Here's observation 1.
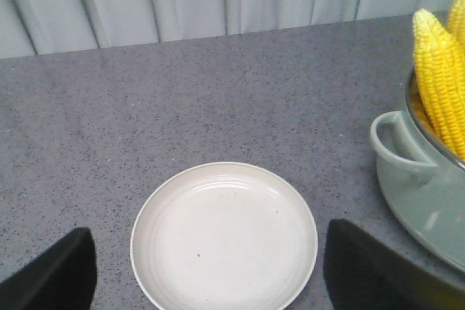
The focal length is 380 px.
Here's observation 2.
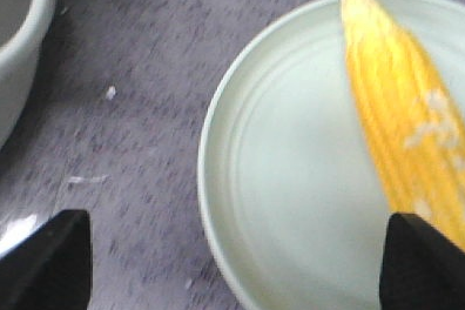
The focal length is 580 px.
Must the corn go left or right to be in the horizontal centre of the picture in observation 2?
Left.

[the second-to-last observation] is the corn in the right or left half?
Right.

